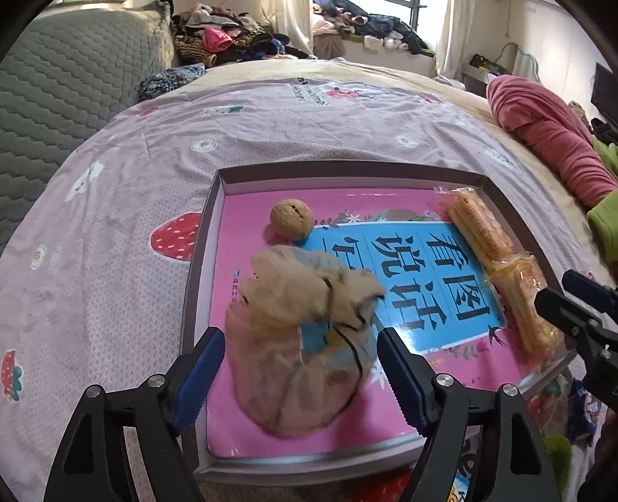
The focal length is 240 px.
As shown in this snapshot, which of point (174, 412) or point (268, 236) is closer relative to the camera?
point (174, 412)

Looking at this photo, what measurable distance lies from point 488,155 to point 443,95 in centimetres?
62.0

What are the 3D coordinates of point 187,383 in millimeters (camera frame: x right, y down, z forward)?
(-43, 47, 70)

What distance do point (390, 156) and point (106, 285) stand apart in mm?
325

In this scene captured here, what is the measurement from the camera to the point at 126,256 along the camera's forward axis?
6.69 inches

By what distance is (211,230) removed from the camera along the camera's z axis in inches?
6.82

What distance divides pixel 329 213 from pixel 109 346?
20.7 centimetres

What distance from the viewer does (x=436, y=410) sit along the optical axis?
0.195 ft

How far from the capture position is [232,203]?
208 millimetres

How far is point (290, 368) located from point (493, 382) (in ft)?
0.48

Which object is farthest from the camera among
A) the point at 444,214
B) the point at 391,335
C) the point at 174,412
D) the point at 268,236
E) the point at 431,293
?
the point at 444,214

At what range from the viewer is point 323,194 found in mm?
222

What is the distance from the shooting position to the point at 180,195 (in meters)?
0.22

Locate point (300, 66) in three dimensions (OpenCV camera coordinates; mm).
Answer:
(-29, -805, 841)

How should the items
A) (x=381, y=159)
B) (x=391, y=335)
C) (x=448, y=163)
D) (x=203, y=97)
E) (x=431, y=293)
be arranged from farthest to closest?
1. (x=203, y=97)
2. (x=448, y=163)
3. (x=381, y=159)
4. (x=431, y=293)
5. (x=391, y=335)

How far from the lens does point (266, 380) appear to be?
0.327 feet

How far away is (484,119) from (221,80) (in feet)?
3.02

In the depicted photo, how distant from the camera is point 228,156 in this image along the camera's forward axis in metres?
0.26

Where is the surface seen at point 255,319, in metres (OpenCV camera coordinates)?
(-0.025, 0.032, 0.110)

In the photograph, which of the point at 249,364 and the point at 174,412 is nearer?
the point at 174,412

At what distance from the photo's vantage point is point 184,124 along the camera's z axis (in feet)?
1.07

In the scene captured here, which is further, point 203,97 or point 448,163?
point 203,97

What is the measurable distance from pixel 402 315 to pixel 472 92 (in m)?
3.06
